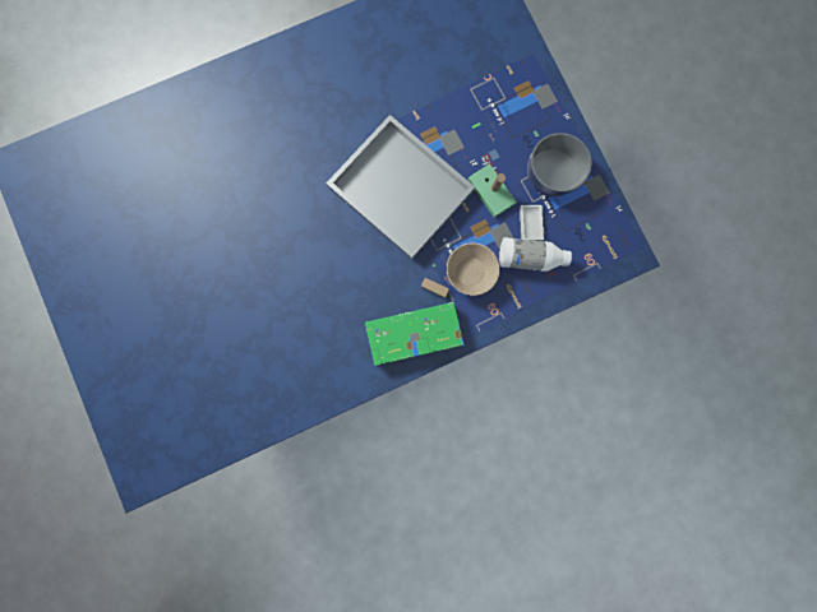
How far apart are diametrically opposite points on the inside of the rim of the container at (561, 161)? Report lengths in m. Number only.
0.113

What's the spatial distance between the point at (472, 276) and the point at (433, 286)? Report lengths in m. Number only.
0.084

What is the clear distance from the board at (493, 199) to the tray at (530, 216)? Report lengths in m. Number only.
0.012

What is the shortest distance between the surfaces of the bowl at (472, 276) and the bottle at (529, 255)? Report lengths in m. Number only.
0.008

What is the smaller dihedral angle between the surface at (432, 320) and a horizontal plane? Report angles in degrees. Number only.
0

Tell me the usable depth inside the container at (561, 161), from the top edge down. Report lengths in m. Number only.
0.052

